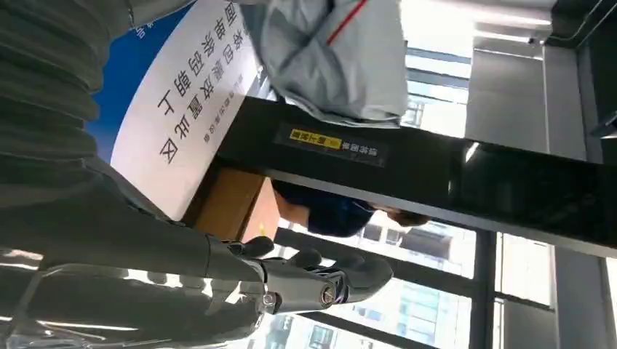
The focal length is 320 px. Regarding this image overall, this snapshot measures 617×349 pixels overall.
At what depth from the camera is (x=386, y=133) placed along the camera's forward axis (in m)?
0.510

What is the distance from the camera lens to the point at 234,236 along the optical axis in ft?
1.608

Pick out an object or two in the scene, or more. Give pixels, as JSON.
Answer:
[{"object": "mat", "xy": [182, 109]}, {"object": "parcel", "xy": [335, 51]}]
